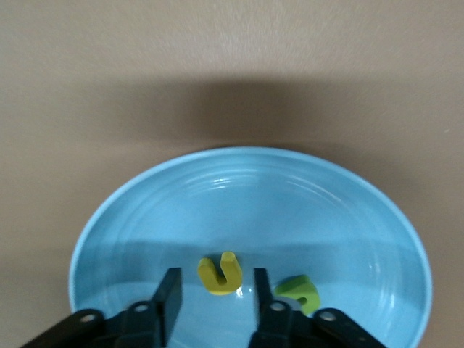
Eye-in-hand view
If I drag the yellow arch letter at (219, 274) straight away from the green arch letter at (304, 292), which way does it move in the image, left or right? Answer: left
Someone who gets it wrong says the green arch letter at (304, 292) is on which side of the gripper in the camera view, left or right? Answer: left
